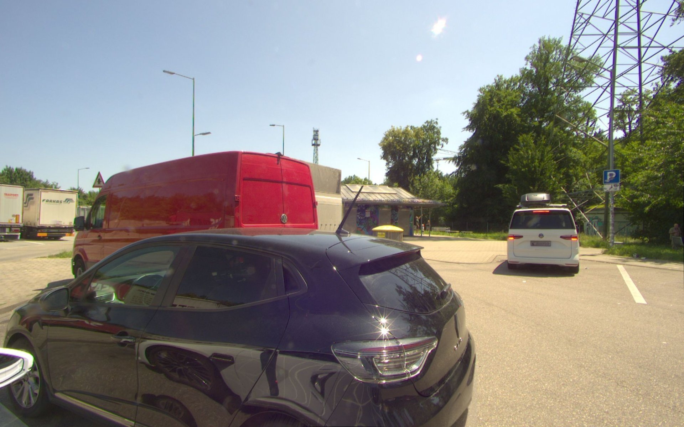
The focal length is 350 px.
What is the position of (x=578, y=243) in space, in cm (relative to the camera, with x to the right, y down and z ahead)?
(647, 62, 961)

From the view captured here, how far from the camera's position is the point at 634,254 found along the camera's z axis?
1439cm

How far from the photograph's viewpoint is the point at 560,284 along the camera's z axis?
334 inches

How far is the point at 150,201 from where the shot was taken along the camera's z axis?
6241 millimetres

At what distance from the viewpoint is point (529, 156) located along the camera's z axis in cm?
3261

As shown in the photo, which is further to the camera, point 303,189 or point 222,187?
point 303,189

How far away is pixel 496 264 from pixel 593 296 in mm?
5586

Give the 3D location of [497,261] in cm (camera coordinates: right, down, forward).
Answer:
(598, 153, 1348)

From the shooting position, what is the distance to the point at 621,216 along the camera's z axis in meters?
35.0

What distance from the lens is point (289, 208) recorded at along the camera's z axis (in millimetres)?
5634

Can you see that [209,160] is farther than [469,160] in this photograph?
No

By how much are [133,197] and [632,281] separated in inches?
457

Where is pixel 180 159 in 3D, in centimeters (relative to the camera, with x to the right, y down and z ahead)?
(-272, -98, 585)

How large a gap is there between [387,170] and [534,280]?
56.7 m

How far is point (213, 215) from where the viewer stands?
16.8ft

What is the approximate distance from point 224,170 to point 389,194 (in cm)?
2629

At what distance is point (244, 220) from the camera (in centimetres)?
497

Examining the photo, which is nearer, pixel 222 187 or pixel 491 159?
pixel 222 187

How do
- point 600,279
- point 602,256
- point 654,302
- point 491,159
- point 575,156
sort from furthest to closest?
1. point 491,159
2. point 575,156
3. point 602,256
4. point 600,279
5. point 654,302

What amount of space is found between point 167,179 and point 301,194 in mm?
2303

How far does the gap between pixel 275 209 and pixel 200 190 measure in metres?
1.17

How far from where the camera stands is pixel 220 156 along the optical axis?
205 inches

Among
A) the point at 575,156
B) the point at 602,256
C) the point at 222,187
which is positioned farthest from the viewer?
the point at 575,156
